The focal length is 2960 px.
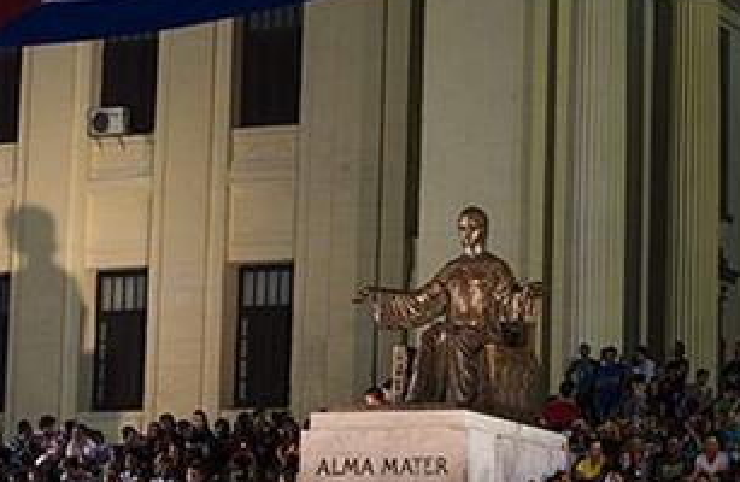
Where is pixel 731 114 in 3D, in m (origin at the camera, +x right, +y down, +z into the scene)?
(5.39, -1.89, 44.11)

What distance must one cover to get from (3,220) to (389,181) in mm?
6443

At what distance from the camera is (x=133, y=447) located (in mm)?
33554

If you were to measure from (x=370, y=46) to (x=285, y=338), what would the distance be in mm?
4292

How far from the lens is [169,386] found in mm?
42275

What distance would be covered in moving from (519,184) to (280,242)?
19.1 feet

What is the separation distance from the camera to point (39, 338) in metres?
43.4

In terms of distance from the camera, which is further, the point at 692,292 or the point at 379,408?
the point at 692,292

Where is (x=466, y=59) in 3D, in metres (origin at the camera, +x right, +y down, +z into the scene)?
(1.23, -2.32, 37.68)

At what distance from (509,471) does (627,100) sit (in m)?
12.5

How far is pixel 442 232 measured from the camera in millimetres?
37306

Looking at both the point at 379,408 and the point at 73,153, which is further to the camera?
the point at 73,153

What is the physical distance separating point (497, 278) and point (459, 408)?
1634 mm

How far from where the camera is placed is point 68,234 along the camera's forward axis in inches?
1718

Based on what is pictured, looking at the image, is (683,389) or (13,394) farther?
(13,394)

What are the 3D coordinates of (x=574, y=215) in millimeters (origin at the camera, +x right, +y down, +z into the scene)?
(2588, -320, 37384)

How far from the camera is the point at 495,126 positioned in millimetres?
37427

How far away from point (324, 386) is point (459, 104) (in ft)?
17.1

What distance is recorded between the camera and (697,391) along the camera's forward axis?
106 feet

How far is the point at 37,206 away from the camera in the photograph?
144 feet

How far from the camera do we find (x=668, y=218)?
40651 millimetres
